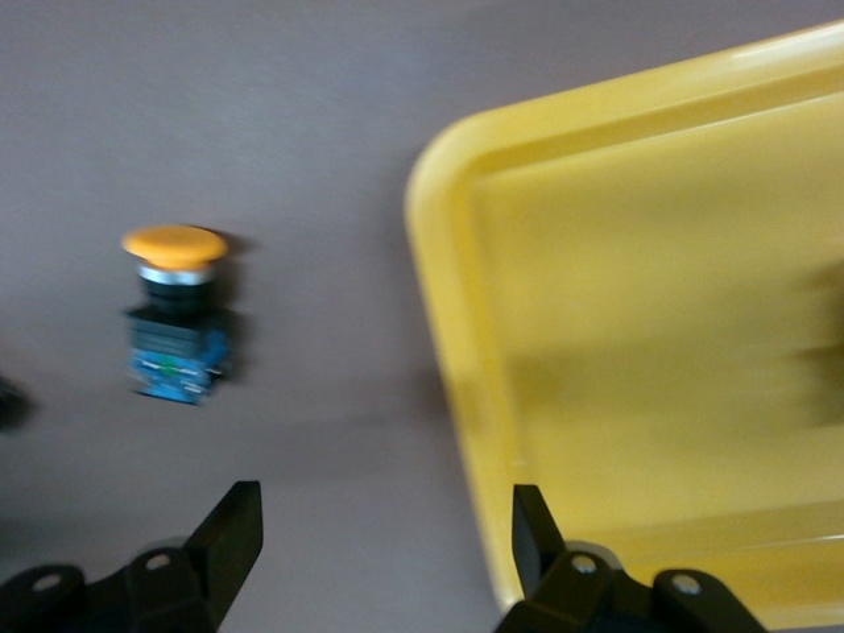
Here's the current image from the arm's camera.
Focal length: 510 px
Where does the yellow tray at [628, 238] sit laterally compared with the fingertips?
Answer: 101 mm right
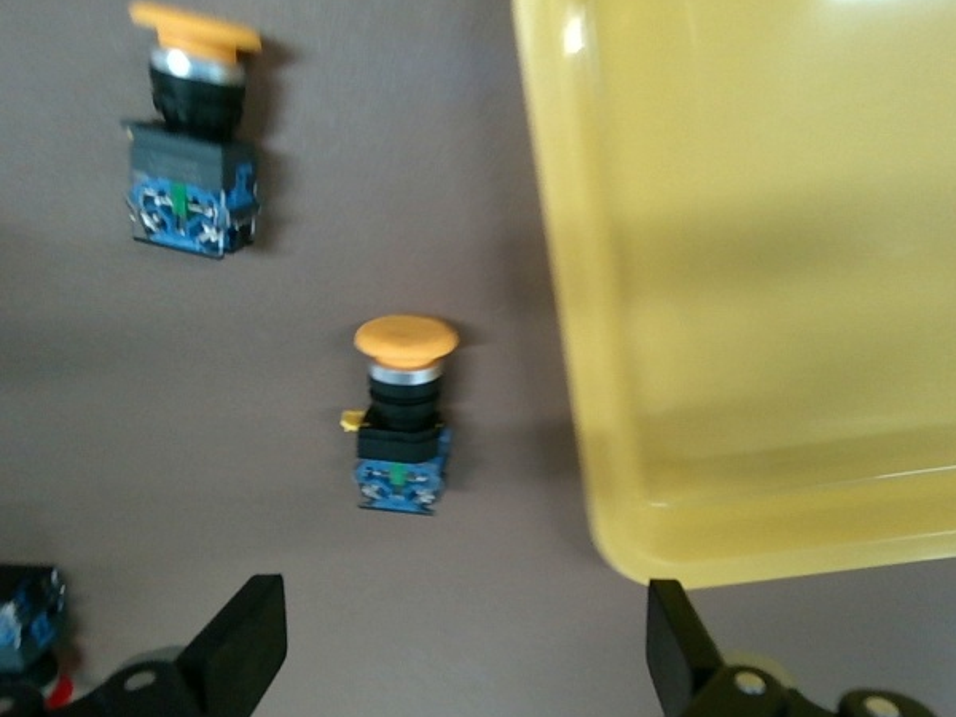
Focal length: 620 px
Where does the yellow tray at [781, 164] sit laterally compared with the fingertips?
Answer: 112 mm right
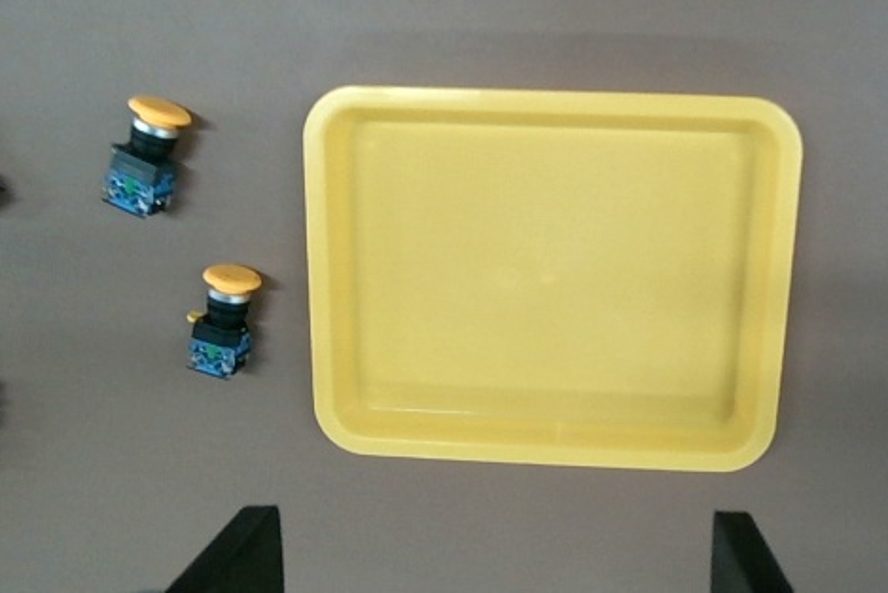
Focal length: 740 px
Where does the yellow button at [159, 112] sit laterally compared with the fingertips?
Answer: 252 mm left
